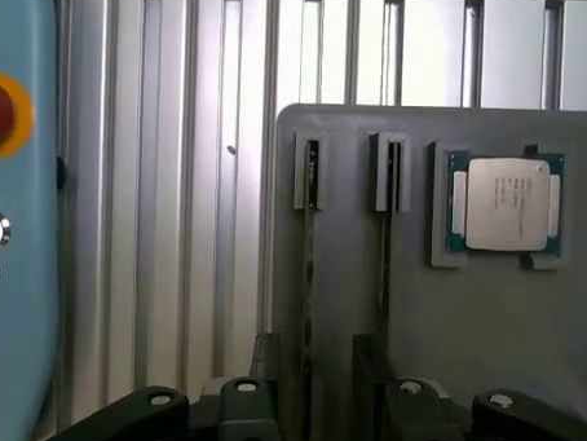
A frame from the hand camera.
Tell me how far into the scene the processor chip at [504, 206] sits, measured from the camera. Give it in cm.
Approx. 23.5 centimetres.
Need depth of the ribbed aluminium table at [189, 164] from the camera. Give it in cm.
Approx. 25.5 centimetres.
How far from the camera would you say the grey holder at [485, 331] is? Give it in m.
Approx. 0.252 metres.
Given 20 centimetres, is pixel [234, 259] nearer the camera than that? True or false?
False.
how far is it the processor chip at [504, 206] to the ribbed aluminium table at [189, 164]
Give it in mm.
Approx. 152 millimetres.
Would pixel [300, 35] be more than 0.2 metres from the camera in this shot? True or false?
True.
